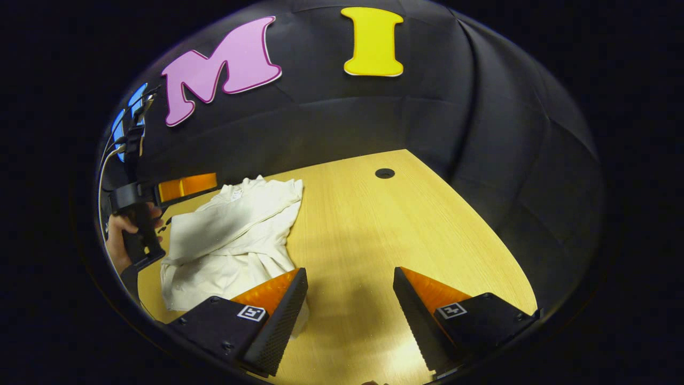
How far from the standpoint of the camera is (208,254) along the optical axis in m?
0.272

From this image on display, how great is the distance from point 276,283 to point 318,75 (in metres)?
0.473

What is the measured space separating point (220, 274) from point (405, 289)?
31.9 centimetres

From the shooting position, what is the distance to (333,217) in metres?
0.355

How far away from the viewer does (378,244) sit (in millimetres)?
282

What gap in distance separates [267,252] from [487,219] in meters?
0.694

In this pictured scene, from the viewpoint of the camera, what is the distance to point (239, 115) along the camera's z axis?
13.80 inches

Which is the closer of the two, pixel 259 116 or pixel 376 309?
pixel 376 309

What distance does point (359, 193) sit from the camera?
16.10 inches

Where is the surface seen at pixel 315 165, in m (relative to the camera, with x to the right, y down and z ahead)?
(-0.094, -0.119, 0.560)

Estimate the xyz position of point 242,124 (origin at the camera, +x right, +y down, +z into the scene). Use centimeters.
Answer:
(-28.0, -22.8, 37.6)

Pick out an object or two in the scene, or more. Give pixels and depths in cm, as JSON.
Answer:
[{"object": "garment", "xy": [235, 240], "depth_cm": 30.6}]

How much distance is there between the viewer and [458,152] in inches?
19.33

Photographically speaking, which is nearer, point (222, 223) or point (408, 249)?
point (408, 249)

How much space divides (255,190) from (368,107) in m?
0.432

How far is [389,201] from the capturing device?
36.8 cm

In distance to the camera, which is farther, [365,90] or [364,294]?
[365,90]

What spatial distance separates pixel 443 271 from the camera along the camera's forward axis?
0.210 metres
